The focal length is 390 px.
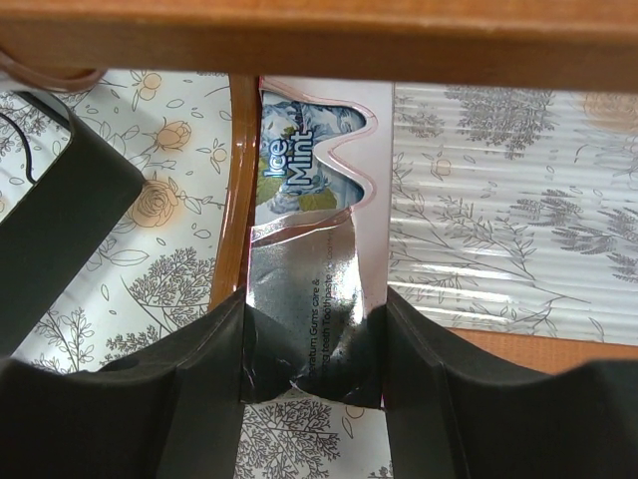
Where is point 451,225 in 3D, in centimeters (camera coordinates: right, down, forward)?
(6.5, -0.9, 19.2)

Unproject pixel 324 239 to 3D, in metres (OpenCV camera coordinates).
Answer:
(0.002, -0.001, 0.124)

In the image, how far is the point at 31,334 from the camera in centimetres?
19.4

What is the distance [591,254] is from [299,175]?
150mm

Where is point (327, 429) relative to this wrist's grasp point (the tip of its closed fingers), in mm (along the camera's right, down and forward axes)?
(5, 65, 27)

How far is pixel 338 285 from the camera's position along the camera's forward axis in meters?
0.12

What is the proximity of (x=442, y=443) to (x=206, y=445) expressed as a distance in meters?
0.05

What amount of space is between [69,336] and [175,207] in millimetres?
83

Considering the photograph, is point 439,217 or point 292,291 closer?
point 292,291

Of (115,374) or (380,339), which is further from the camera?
(380,339)

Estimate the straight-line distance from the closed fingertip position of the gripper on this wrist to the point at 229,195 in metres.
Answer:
0.05

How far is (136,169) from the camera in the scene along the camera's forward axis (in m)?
0.18

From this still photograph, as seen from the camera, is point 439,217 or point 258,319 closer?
point 258,319

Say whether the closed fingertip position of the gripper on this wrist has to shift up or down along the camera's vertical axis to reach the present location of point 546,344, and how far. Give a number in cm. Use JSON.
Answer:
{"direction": "down", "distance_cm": 2.1}

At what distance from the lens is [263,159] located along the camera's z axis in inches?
5.18

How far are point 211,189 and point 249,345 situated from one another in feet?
0.36

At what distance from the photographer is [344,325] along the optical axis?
0.12 m

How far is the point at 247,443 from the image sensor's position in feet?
0.58

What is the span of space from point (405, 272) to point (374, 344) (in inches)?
2.97

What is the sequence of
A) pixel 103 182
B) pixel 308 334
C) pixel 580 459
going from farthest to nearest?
pixel 103 182 → pixel 308 334 → pixel 580 459

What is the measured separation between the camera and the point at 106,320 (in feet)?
0.63

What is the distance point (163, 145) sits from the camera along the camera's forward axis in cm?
21.4

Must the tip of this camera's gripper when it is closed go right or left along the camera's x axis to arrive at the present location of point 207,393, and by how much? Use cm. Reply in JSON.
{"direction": "left", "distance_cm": 2.2}

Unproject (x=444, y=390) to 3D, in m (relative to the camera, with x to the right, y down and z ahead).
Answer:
(0.021, 0.025, 0.066)

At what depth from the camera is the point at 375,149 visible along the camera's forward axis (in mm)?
129

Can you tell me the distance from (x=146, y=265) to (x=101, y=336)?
0.132 feet

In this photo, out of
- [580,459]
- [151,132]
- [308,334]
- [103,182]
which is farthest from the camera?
[151,132]
